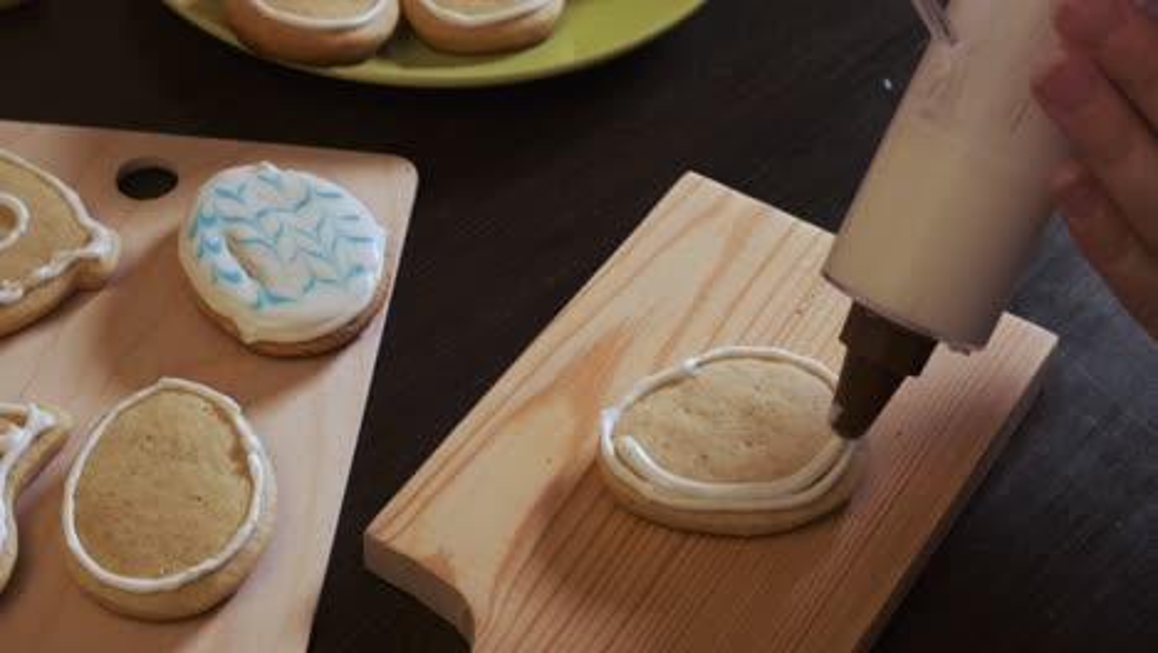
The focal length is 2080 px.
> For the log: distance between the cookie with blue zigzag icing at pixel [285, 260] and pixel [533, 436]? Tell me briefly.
~9.6 cm
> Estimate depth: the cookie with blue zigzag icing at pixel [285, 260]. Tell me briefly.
Depth: 63.0 cm.
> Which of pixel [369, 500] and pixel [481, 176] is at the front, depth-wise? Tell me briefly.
Closer: pixel [369, 500]
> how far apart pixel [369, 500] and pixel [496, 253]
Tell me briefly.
About 10.5 cm, straight-line.
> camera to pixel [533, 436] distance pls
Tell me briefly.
Approximately 59.9 cm.
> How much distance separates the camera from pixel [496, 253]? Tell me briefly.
66.4 cm from the camera.
